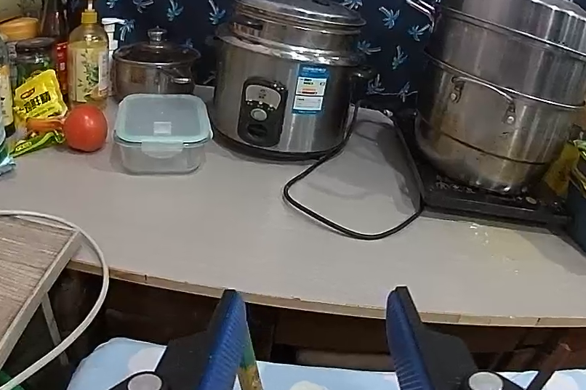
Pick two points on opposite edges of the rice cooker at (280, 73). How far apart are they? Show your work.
Physical size ≈ 24.3 cm
Edges: (216, 70), (362, 78)
Size in pixels = √((362 - 216)² + (78 - 70)²) = 146 px
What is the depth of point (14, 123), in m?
0.656
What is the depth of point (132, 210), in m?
0.553
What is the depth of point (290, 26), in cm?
64.6
